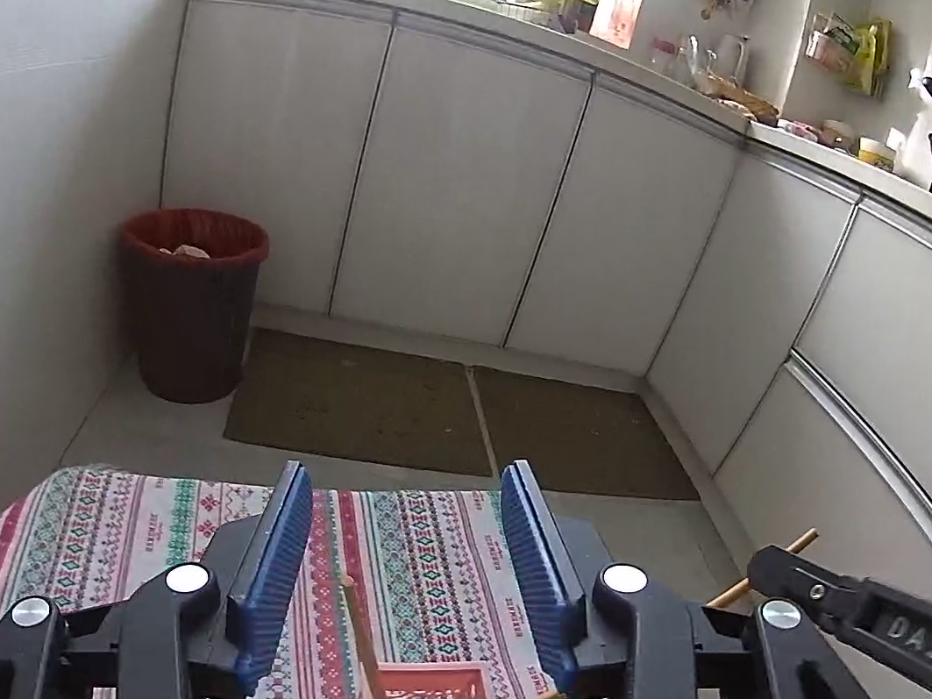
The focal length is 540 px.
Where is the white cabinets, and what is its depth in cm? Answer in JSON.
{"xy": [464, 184], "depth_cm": 102.3}
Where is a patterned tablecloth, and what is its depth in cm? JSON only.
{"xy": [129, 541], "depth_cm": 38.6}
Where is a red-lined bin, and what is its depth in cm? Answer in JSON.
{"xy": [194, 303], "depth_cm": 82.8}
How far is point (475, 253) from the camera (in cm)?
110.2
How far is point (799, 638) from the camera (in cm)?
5.5
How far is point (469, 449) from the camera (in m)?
1.02
